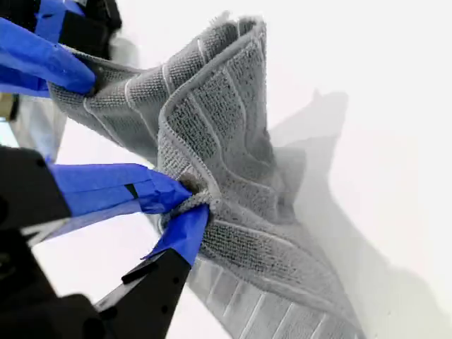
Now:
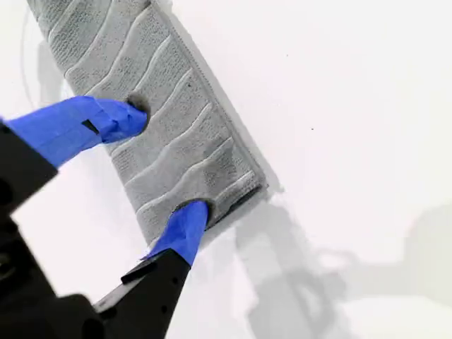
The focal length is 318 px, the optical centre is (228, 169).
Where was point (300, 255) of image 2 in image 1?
out of view
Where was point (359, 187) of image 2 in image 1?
out of view
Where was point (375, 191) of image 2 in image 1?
out of view
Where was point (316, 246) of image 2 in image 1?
out of view
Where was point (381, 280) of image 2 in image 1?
out of view
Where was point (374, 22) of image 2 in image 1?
[398, 244]
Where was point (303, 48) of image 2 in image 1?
[349, 262]
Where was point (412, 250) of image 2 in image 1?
out of view
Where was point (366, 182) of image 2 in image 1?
out of view
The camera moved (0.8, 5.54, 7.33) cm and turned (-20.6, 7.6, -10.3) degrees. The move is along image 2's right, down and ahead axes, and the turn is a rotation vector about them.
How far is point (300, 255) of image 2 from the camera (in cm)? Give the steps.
Same point in image 1: out of view, so can't triangulate
Depth ~ 18.9 cm
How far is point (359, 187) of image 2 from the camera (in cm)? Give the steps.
Same point in image 1: out of view, so can't triangulate
Depth ~ 16.6 cm
